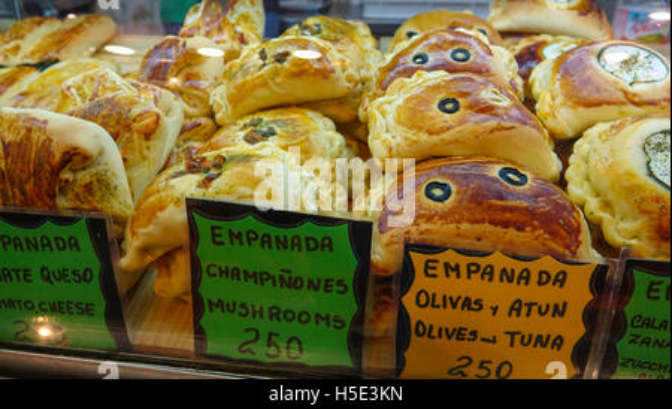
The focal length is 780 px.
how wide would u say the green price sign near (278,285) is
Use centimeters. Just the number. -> 11.2
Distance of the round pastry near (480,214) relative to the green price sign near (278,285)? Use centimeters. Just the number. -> 12.7
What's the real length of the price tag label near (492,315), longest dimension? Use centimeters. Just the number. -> 10.9
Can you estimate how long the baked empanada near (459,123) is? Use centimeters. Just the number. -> 12.1
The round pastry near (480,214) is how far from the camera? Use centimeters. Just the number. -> 45.5
